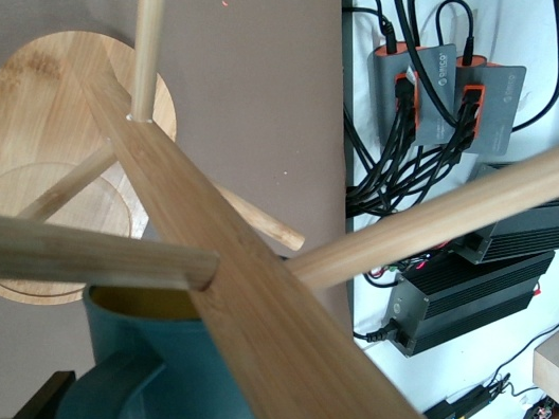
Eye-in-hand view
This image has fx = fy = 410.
Input: After a 0.19 m push forward along its pointing axis, is the end effector still shy of the cutting board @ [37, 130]?
1) Yes
2) No
Output: 2) No
Input: To center the cutting board on the gripper's axis, what sideways and vertical motion is required?
1) 0.116 m to the left and 0.127 m down
2) 0.116 m to the right and 0.127 m up
3) 0.116 m to the right and 0.127 m down
4) 0.116 m to the left and 0.127 m up
Output: 4) 0.116 m to the left and 0.127 m up
